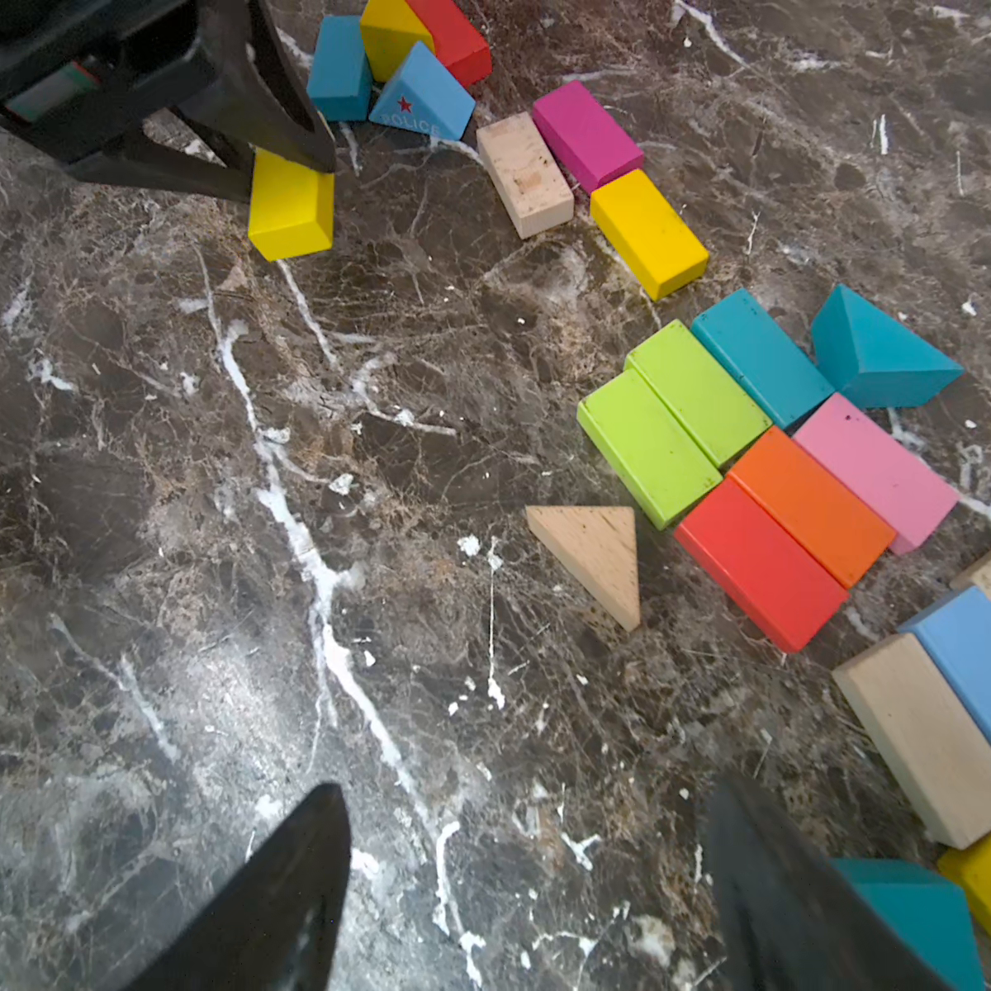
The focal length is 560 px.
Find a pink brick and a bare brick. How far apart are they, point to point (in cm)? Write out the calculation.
Pink brick: pixel (586, 131), depth ≈ 28.3 cm
Bare brick: pixel (525, 170), depth ≈ 27.7 cm
Gap in the image plane ≈ 3.8 cm
Depth gap = 28.3 - 27.7 = 0.6 cm
Straight-line distance = √(gap in the image plane² + depth gap²) = √(3.8² + 0.6²) = 3.8 cm
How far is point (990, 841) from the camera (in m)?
0.182
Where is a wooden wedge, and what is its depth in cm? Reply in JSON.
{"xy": [590, 557], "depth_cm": 20.1}
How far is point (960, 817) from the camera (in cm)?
18.4
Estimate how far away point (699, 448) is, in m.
0.227
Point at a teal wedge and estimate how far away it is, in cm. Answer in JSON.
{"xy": [874, 353], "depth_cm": 22.1}
